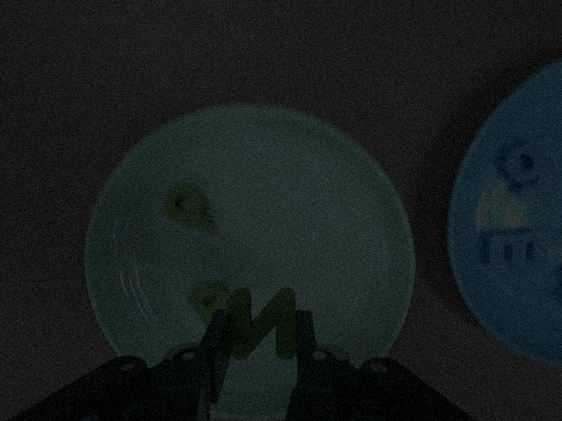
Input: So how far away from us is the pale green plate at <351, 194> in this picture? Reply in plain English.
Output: Its depth is about 21.5 centimeters.
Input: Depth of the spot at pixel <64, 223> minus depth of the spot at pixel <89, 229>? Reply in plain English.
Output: by 3.0 centimeters
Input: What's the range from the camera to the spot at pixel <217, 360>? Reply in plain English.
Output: Roughly 12.8 centimeters from the viewpoint.
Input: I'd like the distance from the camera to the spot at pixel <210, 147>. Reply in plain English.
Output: Roughly 20.5 centimeters.
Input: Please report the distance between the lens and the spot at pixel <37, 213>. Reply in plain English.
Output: Close to 22.4 centimeters.
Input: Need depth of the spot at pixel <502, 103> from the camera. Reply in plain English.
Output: Roughly 19.2 centimeters from the viewpoint.
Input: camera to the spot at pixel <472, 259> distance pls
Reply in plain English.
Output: Around 22.0 centimeters.
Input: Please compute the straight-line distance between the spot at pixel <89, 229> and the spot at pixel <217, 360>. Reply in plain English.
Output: Around 11.9 centimeters, point to point.
